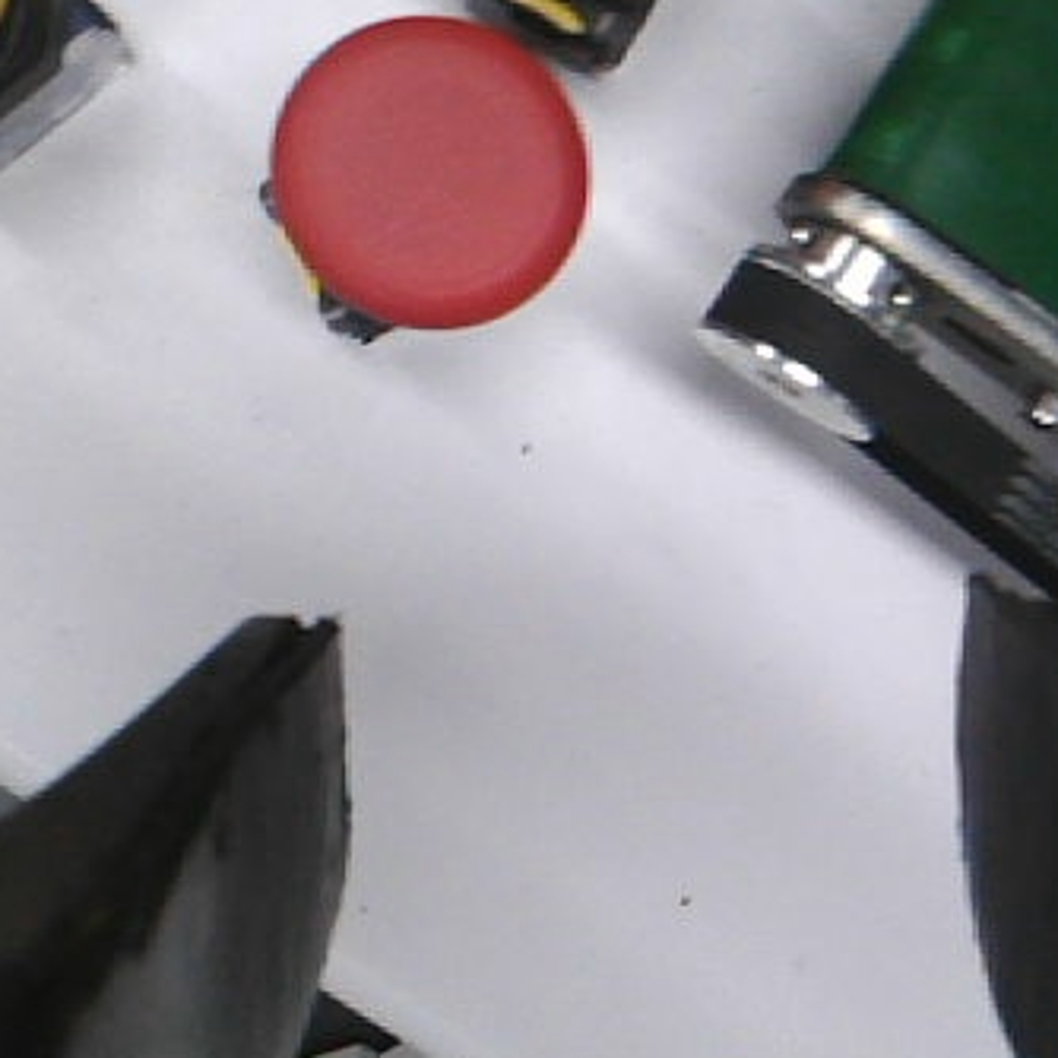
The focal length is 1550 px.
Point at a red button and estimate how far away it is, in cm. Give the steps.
Location: (432, 159)
Edges: (274, 172), (587, 172)
Span in pixels = 587 - 274 = 313 px
True span ~ 3.7 cm
Distance = focal length * true span / span in pixels = 1550 * 3.7 / 313 = 18.3 cm
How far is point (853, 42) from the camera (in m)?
0.274
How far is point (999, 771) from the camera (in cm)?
11.8
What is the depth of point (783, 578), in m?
0.270
